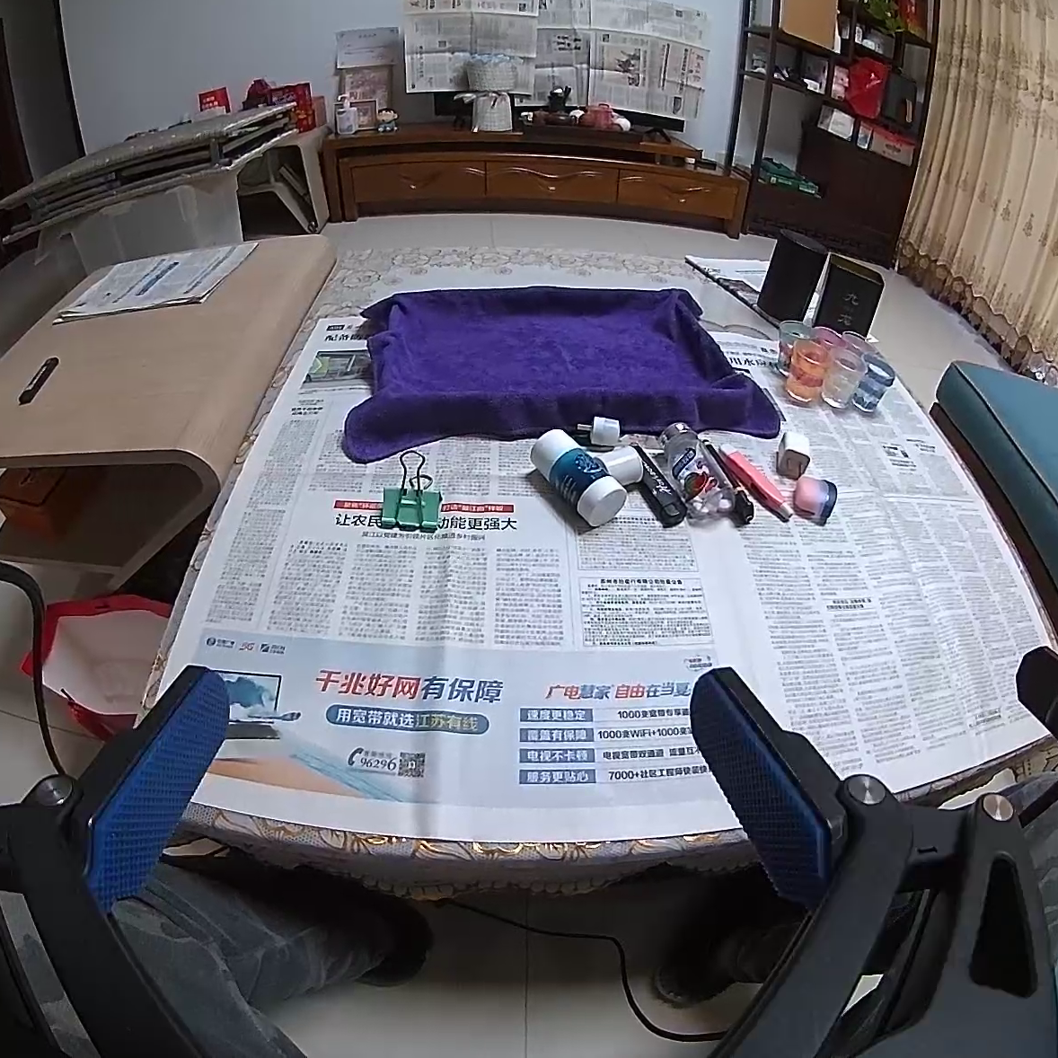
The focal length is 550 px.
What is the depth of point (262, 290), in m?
0.58
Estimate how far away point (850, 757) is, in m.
0.26
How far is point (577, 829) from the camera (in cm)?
24.8
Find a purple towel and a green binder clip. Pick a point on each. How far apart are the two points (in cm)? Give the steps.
Purple towel: at (492, 362), depth ~ 52.1 cm
Green binder clip: at (412, 508), depth ~ 39.5 cm
Difference across the image ~ 15.8 cm
Depth difference = 52.1 - 39.5 = 12.6 cm
Distance = sqrt(difference across the image**2 + depth difference**2) = sqrt(15.8**2 + 12.6**2) = 20.2 cm
